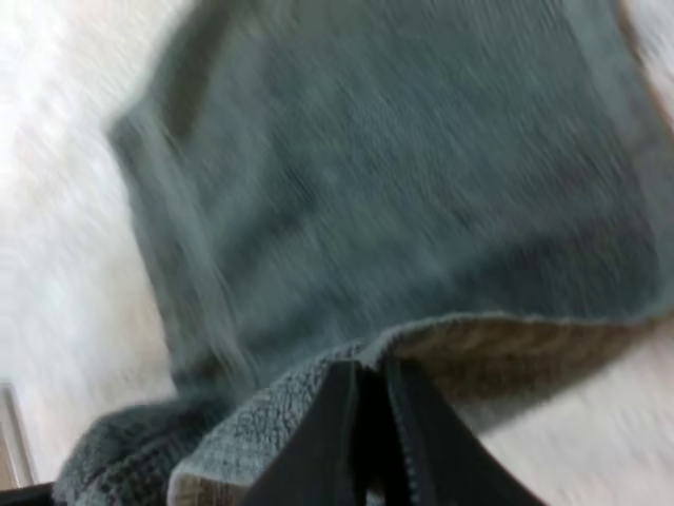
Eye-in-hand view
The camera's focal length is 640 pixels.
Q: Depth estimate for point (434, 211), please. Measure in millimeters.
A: 221 mm
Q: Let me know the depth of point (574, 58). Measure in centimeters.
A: 18.3 cm
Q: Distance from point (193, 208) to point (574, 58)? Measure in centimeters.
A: 20.5 cm
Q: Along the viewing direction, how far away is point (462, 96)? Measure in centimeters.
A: 21.0 cm
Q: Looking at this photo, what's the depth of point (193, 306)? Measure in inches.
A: 13.5 in
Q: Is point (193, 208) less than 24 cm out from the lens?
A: no
